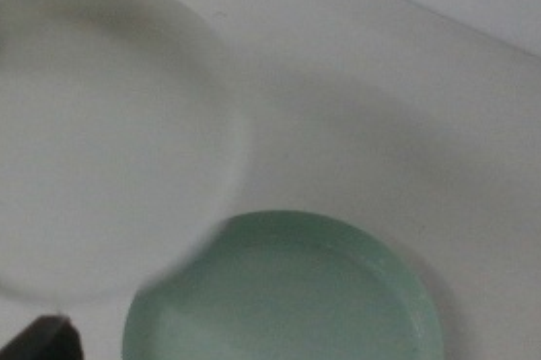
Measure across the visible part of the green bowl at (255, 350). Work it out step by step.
Physical size ≈ 18.0 cm
Edge pixels: (123, 350), (442, 350)
Size in the image = 442 − 123 = 319 px
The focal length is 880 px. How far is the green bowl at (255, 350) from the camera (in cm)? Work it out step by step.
Distance = focal length × physical size / size in the image = 880 × 18.0 / 319 = 49.7 cm
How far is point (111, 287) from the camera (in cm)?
43.2
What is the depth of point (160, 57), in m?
0.477
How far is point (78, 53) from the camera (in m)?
0.470
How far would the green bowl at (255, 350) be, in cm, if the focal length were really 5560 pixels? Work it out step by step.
Distance = focal length × physical size / size in the image = 5560 × 18.0 / 319 = 313.7 cm
